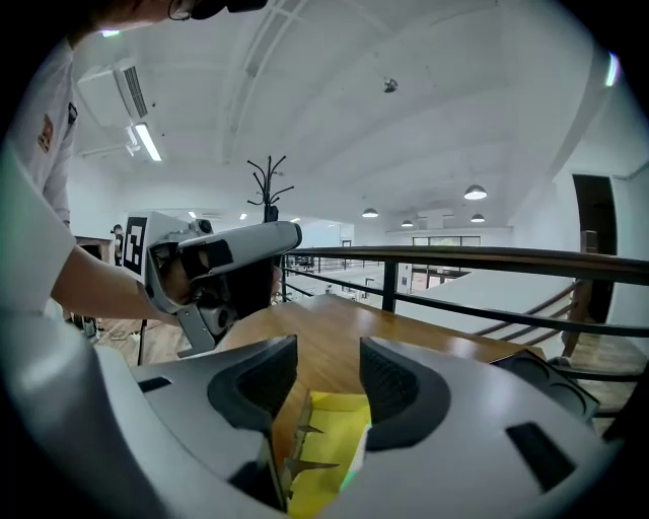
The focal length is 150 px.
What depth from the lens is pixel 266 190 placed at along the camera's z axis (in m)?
1.290

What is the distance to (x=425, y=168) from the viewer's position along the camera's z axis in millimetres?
4422

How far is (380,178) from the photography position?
5502mm

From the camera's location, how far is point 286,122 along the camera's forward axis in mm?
2911

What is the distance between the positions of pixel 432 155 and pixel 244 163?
615.5 cm

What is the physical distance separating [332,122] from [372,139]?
4.160 ft

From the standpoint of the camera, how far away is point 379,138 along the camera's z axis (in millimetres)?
3452

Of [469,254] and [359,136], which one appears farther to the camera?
[359,136]

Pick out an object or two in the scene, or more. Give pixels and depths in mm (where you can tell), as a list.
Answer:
- yellow container [328,442]
- black railing [457,257]: 452 mm

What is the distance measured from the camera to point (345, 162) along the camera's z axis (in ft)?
15.294

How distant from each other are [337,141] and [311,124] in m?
0.927

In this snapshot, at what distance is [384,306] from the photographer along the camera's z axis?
0.768 m

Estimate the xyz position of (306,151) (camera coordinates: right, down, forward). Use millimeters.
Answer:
(-607, -3427, 4086)

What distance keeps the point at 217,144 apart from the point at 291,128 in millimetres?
2071

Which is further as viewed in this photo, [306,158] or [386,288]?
[306,158]

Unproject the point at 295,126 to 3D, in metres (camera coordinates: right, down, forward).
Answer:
(-0.782, -3.462, 3.078)

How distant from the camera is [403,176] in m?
5.177
